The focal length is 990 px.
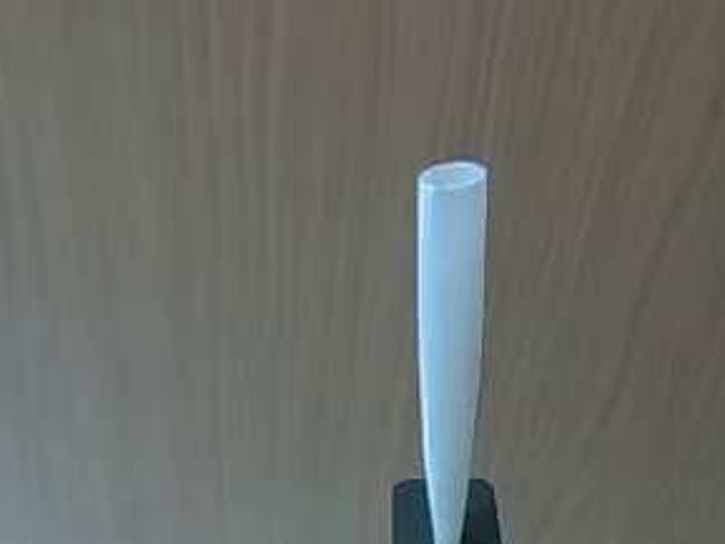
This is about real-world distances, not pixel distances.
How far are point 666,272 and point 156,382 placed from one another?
178mm

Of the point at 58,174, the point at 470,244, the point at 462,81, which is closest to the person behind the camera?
the point at 470,244

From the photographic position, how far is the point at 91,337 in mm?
343

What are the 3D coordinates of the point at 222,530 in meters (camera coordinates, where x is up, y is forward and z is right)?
(-0.101, 0.387, -0.055)

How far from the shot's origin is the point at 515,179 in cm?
26.9

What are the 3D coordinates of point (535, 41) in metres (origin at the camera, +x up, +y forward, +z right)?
(0.058, 0.246, 0.043)

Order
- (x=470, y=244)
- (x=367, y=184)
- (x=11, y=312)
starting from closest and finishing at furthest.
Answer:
(x=470, y=244) < (x=367, y=184) < (x=11, y=312)

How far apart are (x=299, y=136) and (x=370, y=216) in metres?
0.031

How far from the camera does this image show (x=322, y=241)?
0.973 feet

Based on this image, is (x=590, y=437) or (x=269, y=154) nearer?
(x=269, y=154)

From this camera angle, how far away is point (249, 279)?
312mm

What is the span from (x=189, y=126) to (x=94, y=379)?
0.117m

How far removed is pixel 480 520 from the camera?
15.2cm

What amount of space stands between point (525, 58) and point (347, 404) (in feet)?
0.450

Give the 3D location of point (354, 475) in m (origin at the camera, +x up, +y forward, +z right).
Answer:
(-0.072, 0.351, -0.003)

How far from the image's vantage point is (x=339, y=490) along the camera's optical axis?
0.357m

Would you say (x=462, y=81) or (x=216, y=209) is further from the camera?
(x=216, y=209)

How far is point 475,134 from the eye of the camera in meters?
0.264

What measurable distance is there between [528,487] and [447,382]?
0.216 metres

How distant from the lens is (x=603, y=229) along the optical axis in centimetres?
27.1

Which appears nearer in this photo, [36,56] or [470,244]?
[470,244]

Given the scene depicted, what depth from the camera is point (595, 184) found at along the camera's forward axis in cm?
26.4

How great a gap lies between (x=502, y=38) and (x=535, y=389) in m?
0.115
